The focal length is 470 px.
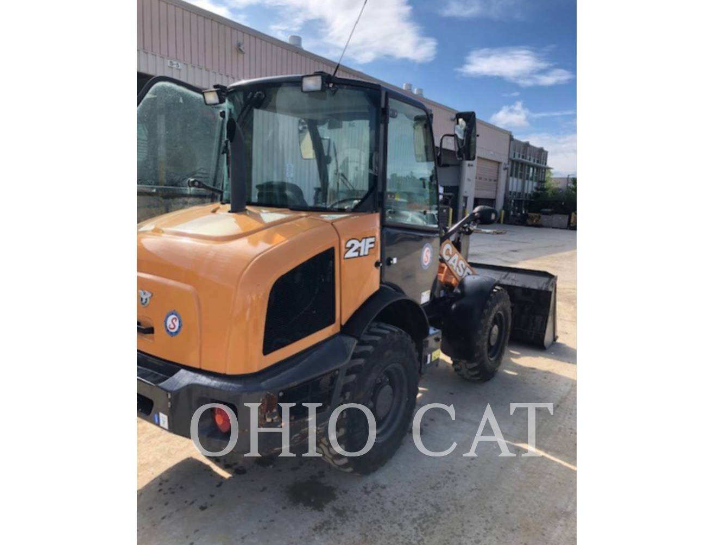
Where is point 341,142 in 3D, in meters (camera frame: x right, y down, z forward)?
(-0.14, -0.81, 2.94)

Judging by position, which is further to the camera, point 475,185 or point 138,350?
point 475,185

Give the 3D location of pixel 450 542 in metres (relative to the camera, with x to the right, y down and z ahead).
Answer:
(0.46, 1.40, 2.42)

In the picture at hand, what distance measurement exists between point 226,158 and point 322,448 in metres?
2.08

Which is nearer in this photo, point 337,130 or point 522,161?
point 337,130

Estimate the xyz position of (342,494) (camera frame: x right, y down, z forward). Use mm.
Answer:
(-123, 1330, 2782)

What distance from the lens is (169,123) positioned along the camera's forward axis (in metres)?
5.65

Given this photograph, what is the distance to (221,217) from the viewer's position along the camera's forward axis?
2765 millimetres

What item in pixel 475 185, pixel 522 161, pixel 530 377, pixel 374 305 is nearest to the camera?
pixel 374 305

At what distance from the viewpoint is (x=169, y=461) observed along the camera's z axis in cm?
302

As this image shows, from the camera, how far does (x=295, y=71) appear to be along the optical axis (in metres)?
11.3

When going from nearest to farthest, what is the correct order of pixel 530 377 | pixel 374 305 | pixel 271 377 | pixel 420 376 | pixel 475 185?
pixel 271 377 → pixel 374 305 → pixel 420 376 → pixel 530 377 → pixel 475 185

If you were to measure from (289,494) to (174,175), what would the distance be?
4.90m

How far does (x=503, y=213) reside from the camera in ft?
102

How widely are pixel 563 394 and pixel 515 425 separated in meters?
0.87

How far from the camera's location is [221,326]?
2.16 m

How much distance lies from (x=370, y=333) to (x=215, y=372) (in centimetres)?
97

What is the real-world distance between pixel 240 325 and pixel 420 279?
1.82 m

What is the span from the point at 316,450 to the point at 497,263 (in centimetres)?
1074

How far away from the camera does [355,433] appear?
271 cm

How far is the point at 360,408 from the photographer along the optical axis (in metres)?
2.71

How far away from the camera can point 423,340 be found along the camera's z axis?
3.42 meters
